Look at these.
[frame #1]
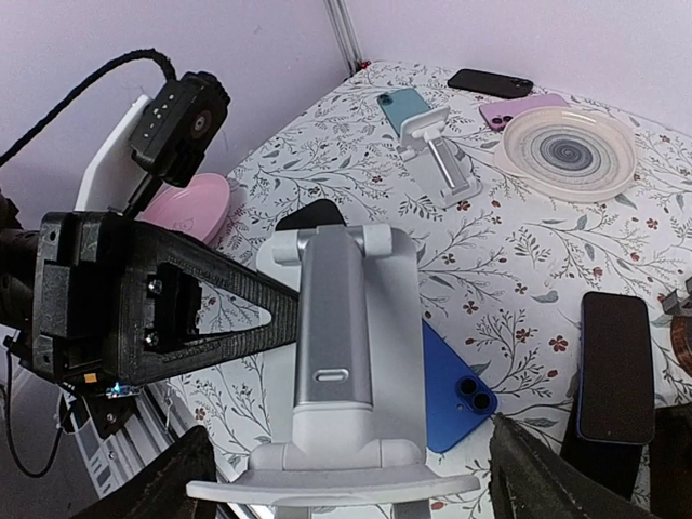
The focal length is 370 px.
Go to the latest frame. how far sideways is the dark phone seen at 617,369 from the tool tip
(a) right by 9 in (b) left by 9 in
(a)
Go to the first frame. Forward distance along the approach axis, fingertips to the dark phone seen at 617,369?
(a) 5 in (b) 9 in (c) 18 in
(a)
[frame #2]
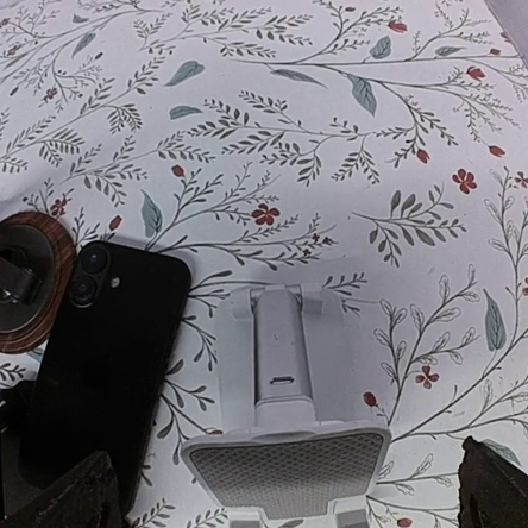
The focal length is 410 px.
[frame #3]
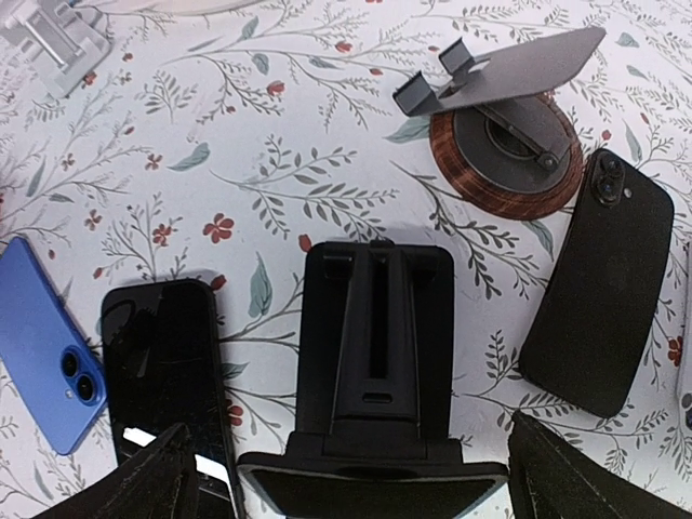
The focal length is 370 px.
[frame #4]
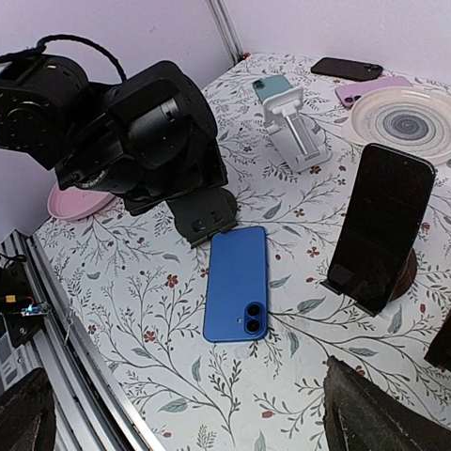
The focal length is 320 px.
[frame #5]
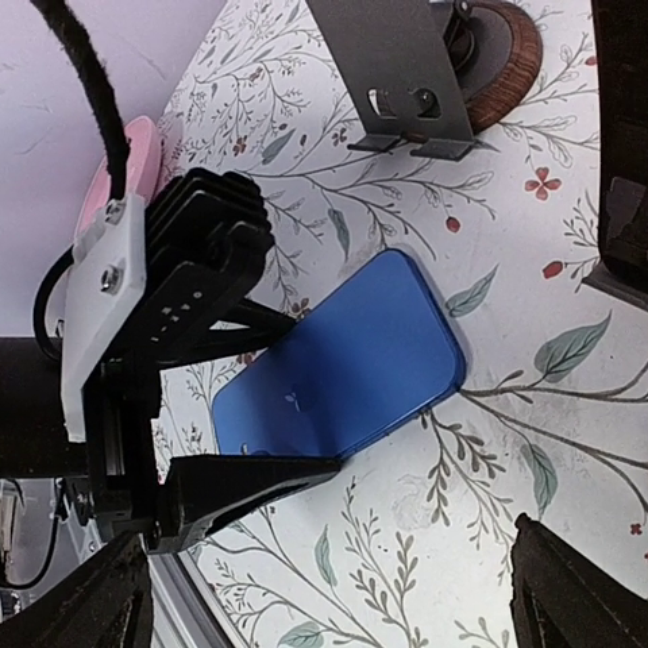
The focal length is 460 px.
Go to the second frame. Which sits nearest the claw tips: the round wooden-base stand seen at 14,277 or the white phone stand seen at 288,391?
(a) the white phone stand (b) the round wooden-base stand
(a)
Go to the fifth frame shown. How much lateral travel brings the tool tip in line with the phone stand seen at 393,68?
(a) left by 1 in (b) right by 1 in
(b)
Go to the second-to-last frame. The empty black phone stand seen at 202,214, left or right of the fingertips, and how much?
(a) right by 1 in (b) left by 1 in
(a)
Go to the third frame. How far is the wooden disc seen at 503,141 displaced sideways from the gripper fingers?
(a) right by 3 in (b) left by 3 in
(a)
